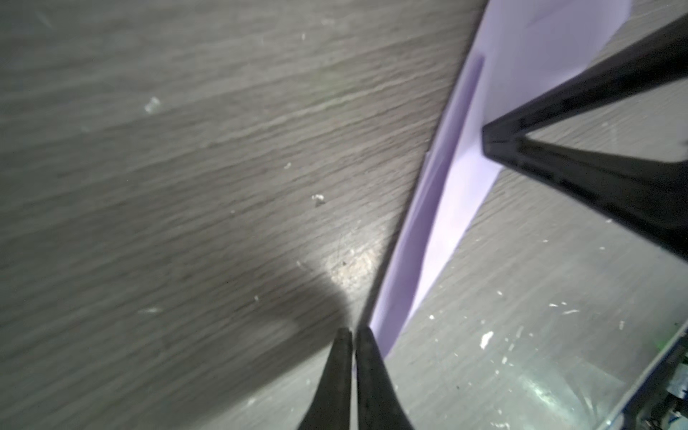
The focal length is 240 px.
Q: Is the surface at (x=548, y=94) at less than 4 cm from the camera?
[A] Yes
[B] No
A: B
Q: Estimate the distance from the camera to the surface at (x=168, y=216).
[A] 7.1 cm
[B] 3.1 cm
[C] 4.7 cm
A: A
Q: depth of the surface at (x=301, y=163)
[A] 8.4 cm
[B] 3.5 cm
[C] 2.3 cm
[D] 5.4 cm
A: A
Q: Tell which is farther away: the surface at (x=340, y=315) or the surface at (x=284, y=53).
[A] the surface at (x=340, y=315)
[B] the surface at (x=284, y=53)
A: A
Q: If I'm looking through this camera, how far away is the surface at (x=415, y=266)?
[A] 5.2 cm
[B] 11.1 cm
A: B
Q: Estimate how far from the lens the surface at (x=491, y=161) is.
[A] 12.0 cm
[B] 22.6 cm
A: A
